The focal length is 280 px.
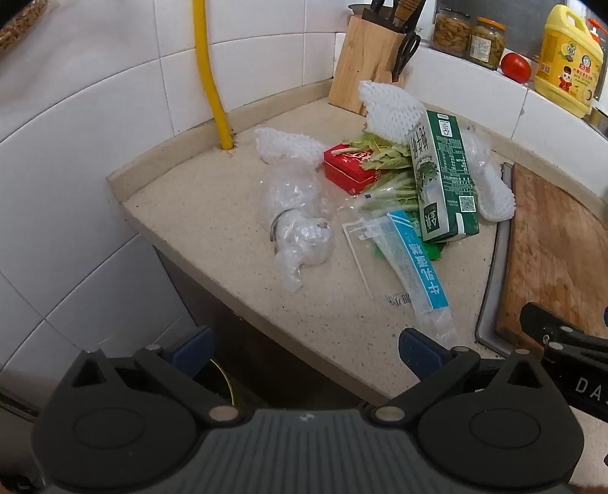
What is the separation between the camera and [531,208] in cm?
31.6

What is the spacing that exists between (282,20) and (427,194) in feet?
1.452

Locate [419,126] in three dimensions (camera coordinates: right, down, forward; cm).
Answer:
(12.6, -15.2, 27.3)

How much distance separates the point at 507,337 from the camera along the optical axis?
0.658 feet

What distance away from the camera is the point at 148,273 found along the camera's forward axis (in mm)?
449

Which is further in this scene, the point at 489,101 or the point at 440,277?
the point at 489,101

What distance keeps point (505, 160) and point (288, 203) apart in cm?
50.9

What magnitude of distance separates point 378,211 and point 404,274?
8.8 cm

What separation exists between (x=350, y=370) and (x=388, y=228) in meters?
0.150

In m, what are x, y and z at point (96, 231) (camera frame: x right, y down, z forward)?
(-0.309, -0.044, 0.329)

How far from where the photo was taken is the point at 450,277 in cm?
26.7

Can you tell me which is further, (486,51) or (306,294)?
(486,51)

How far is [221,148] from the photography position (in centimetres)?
42.0

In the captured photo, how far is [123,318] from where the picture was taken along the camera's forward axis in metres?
0.435

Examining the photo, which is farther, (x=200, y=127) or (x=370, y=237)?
(x=200, y=127)

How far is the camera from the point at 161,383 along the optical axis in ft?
0.232

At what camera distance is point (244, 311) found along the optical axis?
0.250m
